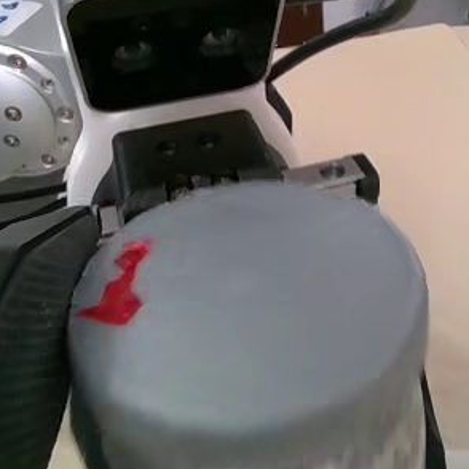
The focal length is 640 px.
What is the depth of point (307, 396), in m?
0.066
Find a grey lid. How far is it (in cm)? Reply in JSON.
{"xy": [275, 334], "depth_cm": 7.3}
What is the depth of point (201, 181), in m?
0.132
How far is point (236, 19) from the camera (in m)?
0.123
